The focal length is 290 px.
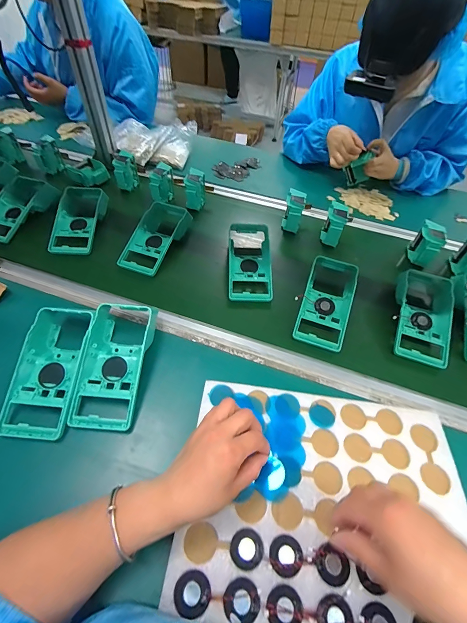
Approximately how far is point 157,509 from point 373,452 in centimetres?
27.0

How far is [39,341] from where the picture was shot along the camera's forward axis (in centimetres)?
42.4

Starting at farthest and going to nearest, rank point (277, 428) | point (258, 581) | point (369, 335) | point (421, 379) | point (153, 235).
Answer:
point (153, 235), point (369, 335), point (421, 379), point (277, 428), point (258, 581)

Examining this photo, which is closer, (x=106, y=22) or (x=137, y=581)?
(x=137, y=581)

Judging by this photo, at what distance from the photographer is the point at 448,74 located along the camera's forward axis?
0.71m

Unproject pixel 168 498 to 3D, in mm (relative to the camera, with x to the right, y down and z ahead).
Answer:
(-59, 167, 261)

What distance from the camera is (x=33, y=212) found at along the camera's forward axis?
2.162 ft

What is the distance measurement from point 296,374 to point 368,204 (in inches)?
22.56

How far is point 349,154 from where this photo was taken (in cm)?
74.2

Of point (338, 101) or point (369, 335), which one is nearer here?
point (369, 335)

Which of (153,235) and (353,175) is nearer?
(153,235)

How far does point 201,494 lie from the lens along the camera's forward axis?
261 mm

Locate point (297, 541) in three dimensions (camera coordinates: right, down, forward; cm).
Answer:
(6.8, 24.4, 30.8)

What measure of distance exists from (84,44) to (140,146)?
0.746ft

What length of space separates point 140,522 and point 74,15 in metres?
0.92

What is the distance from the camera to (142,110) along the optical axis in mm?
1071

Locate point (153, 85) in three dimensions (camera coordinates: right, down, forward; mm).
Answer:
(-295, -831, 1071)

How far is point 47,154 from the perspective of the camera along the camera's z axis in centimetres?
79.2

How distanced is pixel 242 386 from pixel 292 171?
777 millimetres

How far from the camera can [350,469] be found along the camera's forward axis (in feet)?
1.17

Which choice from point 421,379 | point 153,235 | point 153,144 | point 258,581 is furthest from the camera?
point 153,144

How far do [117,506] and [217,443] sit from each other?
10.6 centimetres

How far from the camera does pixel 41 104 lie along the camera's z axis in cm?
109.9
